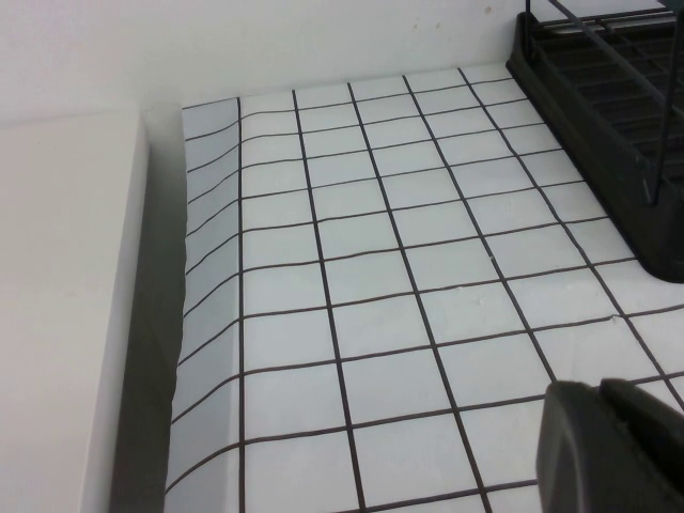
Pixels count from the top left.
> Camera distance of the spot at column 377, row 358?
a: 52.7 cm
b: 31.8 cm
b
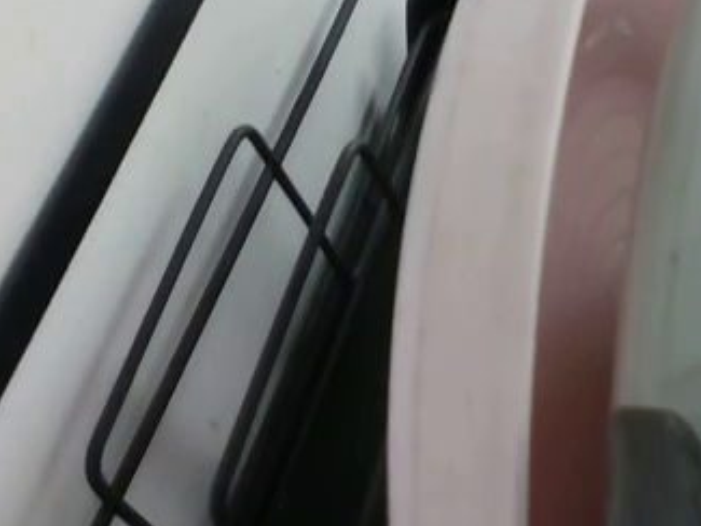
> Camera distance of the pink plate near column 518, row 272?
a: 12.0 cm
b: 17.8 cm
a
